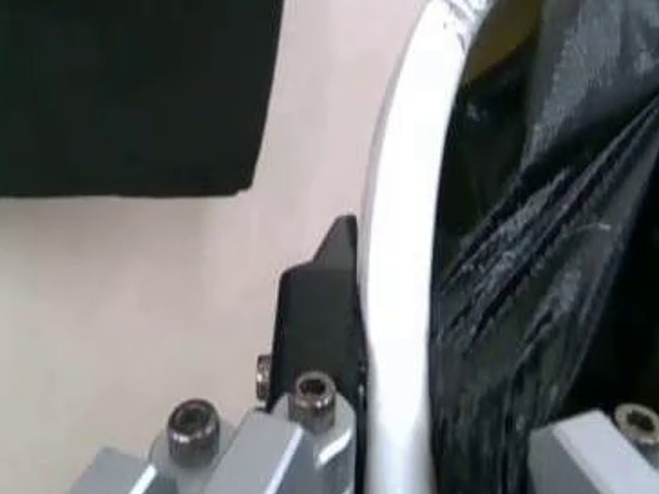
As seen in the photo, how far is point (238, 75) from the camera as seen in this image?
0.352 meters

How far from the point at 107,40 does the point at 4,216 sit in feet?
0.375

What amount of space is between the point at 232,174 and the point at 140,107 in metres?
0.071

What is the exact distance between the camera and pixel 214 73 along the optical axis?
34.6cm

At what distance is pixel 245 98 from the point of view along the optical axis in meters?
0.362

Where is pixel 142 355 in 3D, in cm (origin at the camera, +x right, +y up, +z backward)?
(-15.3, -6.7, -47.9)

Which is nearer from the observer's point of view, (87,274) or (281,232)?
(87,274)

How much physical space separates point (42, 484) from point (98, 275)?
5.87 inches

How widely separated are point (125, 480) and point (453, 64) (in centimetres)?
8.2

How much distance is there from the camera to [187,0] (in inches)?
12.61

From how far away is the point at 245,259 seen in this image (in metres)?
0.517

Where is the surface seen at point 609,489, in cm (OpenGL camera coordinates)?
(3.4, -2.2, -7.1)

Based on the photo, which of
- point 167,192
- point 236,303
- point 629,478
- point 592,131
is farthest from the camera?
point 236,303

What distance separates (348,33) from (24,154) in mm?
269

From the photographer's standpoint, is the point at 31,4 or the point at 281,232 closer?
the point at 31,4

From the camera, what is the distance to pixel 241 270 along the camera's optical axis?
20.44 inches

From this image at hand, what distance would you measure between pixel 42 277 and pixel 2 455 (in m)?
0.117

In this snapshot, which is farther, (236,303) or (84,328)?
(236,303)

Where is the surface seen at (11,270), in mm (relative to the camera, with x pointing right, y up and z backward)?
(-202, -11, -371)

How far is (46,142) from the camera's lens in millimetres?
318

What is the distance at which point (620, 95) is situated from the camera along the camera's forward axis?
0.122m

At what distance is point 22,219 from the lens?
36.3 centimetres

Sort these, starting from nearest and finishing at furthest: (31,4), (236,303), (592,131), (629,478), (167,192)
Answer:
1. (629,478)
2. (592,131)
3. (31,4)
4. (167,192)
5. (236,303)
